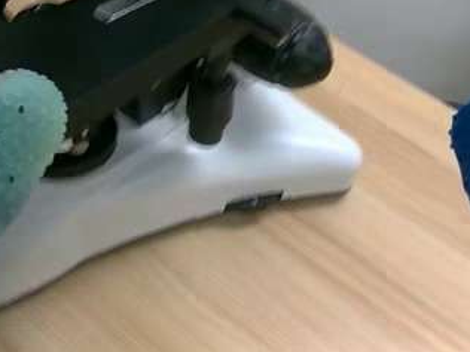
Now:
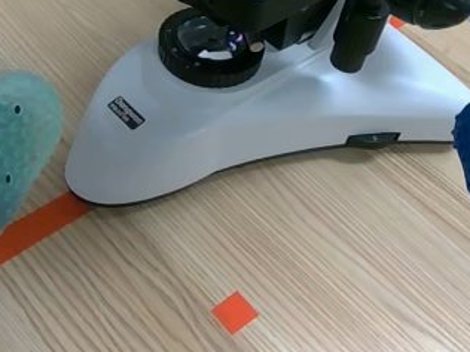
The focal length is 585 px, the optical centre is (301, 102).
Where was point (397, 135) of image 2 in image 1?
[280, 194]
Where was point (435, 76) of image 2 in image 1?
[313, 129]
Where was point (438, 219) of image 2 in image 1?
[327, 276]
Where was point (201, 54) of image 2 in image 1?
hidden
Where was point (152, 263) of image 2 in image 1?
out of view
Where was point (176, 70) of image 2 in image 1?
hidden
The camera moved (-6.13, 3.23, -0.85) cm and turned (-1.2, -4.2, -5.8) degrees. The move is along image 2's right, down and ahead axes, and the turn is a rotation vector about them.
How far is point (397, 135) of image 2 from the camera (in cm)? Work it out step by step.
Match in image 1: (280, 194)
Lens distortion: small
Corrected for the turn = (280, 194) rotated by (1.2, 4.2, 5.8) degrees = (314, 181)
Parallax in x = 314 - 397 = -83 px
Pixels from centre = 314 - 301 = 13 px
Depth = (focal length · move right - pixels from centre · move ahead) / parallax = (585 · (-6.13) - 13 · (-0.85)) / (-83) = (-3586.05 - (-11.05)) / (-83) = -3575 / (-83) = 43.1 cm
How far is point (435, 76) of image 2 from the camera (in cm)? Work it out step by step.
Match in image 1: (313, 129)
Lens distortion: small
Corrected for the turn = (313, 129) rotated by (1.2, 4.2, 5.8) degrees = (354, 120)
Parallax in x = 354 - 435 = -81 px
Pixels from centre = 354 - 301 = 53 px
Depth = (focal length · move right - pixels from centre · move ahead) / parallax = (585 · (-6.13) - 53 · (-0.85)) / (-81) = (-3586.05 - (-45.05)) / (-81) = -3541 / (-81) = 43.7 cm
